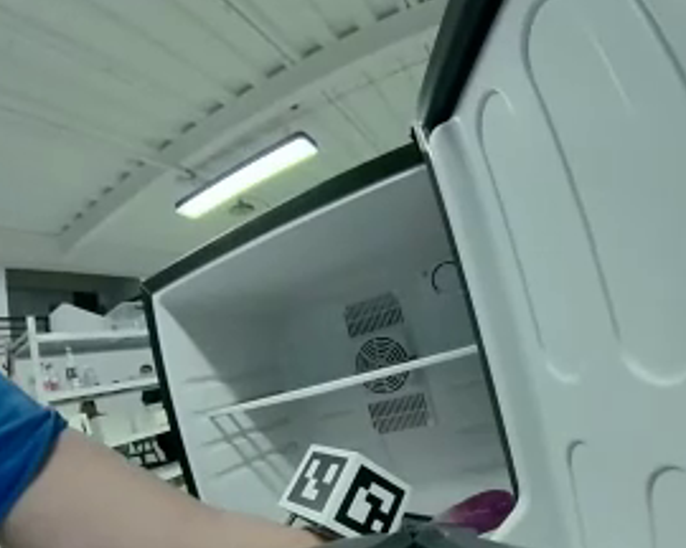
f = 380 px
(1) checking depth order, the spot at pixel (590, 161) or the spot at pixel (532, 252) nearer the camera?
Solution: the spot at pixel (590, 161)
(2) which is nearer, the spot at pixel (349, 534) or the spot at pixel (283, 148)
Solution: the spot at pixel (349, 534)
(3) What is the true 3D distance from the spot at pixel (283, 148) to the spot at pixel (532, 252)?
Solution: about 97.5 inches
(4) The spot at pixel (153, 26) and the spot at pixel (367, 84): which of them is farther from the lens?
Solution: the spot at pixel (367, 84)
(5) Could you check if the spot at pixel (539, 3) is closer to the camera than 2 inches? Reply YES or NO.
Solution: NO
(6) how far is it the spot at pixel (590, 161) to the spot at pixel (153, 26)
Solution: about 90.2 inches
